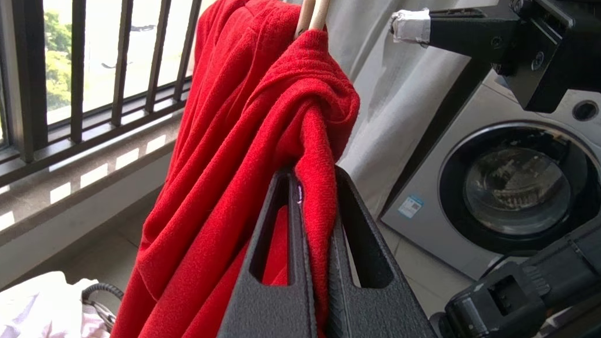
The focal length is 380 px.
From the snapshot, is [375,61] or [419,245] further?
[419,245]

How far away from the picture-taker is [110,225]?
1081 mm

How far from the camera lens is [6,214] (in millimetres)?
753

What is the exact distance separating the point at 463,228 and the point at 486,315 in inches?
39.19

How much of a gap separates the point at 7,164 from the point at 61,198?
0.130 metres

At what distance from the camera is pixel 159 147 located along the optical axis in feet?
3.683

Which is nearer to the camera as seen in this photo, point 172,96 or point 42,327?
point 42,327

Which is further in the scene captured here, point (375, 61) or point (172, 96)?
point (172, 96)

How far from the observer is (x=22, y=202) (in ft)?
2.584

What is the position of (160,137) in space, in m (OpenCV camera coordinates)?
(-0.438, -0.097, 1.159)

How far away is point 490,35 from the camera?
24.5 cm

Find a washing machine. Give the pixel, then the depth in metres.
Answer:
[526,184], 1.379 metres

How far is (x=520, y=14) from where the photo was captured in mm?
242

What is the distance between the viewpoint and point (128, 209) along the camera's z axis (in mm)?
1133

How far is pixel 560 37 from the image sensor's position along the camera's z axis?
20.7 cm

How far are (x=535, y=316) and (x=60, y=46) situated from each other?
3.251 ft

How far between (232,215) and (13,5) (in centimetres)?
74.2

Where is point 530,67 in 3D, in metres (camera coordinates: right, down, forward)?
(0.132, -0.058, 0.228)

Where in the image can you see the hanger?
[312, 5]
